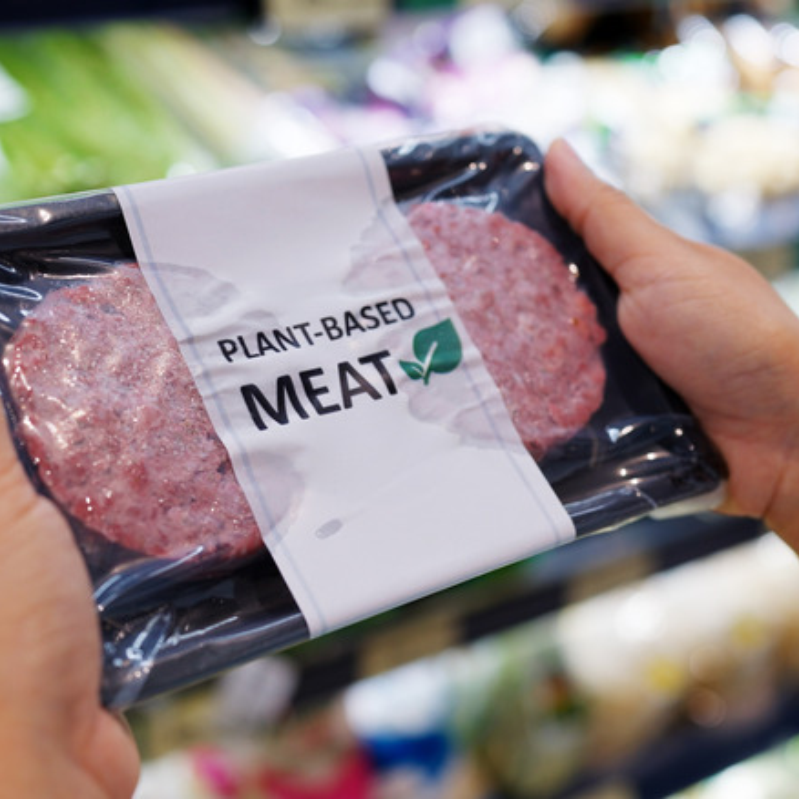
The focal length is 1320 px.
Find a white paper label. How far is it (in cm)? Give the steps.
Pixel: (340, 383)
Edge pixels: (216, 176), (456, 581)
Span in pixels = √((456 − 216)² + (581 − 176)²) = 471 px
Actual span ≈ 14.5 cm
Distance from the camera = focal length × actual span ÷ span in pixels = 1320 × 14.5 ÷ 471 = 40.6 cm
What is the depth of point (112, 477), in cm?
37.7
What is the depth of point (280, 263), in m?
0.418
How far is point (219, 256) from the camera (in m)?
0.411
